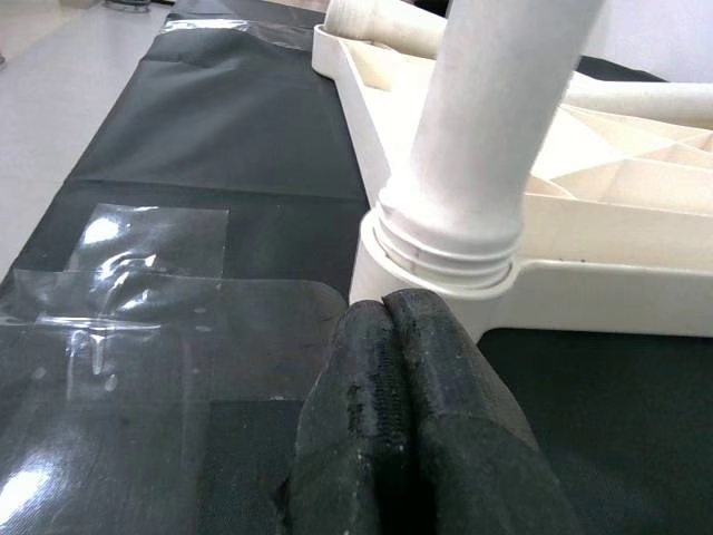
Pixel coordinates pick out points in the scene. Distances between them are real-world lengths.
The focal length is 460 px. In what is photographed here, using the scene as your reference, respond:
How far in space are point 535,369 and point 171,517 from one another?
0.445 feet

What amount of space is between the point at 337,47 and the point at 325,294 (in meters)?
0.25

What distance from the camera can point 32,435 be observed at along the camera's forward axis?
0.393ft

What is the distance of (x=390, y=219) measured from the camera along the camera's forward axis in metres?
0.14

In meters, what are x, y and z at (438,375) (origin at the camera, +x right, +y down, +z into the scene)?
(0.011, 0.016, 0.064)

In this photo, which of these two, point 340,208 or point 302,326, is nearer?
point 302,326

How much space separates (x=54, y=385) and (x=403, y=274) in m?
0.11

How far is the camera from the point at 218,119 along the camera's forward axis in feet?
0.99

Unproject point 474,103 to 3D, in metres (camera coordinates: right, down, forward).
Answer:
(0.028, -0.040, 0.113)

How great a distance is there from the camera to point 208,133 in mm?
286

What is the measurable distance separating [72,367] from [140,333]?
0.02m

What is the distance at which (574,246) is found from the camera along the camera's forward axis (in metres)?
0.19

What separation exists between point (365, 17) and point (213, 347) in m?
0.34

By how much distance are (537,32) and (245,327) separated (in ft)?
0.43

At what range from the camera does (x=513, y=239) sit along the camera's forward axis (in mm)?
137

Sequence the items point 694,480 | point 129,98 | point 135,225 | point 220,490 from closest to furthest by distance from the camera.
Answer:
point 220,490 < point 694,480 < point 135,225 < point 129,98

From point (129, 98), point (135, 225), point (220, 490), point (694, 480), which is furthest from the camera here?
point (129, 98)

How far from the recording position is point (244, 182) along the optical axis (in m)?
0.25

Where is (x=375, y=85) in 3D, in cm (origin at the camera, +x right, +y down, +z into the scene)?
(1.0, -15.3, 38.4)

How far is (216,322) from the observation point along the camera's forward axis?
0.16 m

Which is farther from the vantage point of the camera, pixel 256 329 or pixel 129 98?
pixel 129 98

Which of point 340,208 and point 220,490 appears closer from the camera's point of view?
point 220,490

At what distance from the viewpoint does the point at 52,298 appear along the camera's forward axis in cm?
15.7
